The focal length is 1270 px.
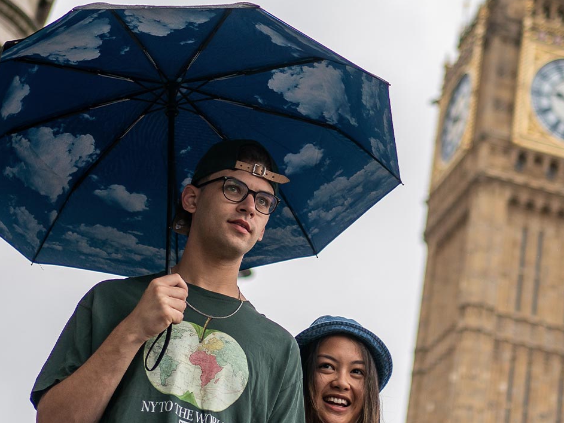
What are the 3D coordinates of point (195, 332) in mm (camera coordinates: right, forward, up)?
(-187, 2746, -261)

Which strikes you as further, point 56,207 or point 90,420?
point 56,207

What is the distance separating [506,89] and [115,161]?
45.2 m

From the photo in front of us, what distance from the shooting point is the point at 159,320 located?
8.38 ft

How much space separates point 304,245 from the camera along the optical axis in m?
3.63

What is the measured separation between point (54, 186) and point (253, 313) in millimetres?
766

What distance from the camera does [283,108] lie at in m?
3.35

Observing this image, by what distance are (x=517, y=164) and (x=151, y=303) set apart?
45603 mm

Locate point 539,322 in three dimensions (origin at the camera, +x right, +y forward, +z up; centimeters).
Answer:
(932, 4654, -403)

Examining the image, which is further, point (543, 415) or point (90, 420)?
point (543, 415)

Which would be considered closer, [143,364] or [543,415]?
[143,364]

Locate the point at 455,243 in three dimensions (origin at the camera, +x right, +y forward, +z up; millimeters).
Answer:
(6693, 49441, -1224)

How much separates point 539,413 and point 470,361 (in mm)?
3190

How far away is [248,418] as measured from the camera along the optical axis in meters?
2.70

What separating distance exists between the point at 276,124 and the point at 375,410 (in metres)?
0.80

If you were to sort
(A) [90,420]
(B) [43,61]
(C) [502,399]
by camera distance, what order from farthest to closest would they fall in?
(C) [502,399]
(B) [43,61]
(A) [90,420]

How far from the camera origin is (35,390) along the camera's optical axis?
267cm

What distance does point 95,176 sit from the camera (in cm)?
335

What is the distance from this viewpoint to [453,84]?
2046 inches

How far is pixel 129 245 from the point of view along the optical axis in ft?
11.3

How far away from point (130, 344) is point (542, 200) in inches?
1799

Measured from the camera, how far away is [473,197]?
154 ft

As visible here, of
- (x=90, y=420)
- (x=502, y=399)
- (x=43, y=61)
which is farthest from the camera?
(x=502, y=399)
